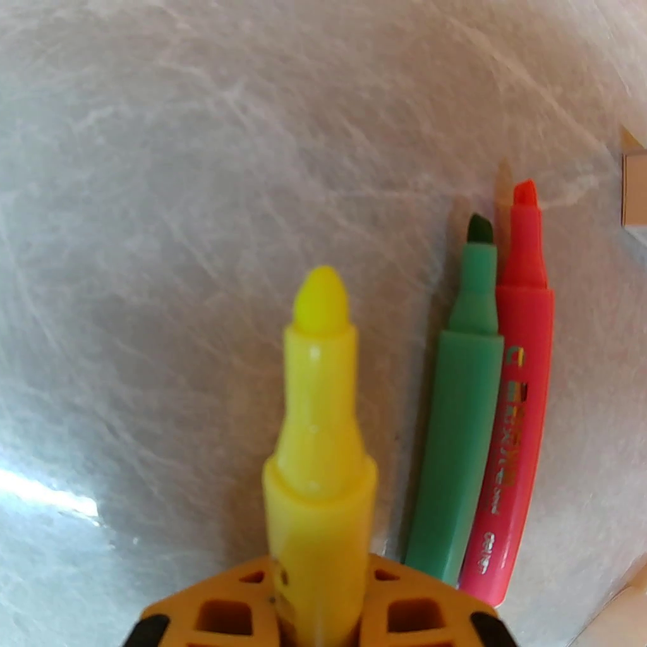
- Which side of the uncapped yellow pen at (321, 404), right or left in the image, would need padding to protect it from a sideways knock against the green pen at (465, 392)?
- right
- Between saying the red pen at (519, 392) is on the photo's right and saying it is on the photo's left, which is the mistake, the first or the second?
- the second
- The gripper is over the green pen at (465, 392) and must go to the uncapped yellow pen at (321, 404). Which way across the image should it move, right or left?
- left
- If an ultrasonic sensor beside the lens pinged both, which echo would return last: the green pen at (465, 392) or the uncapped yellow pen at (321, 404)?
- the green pen
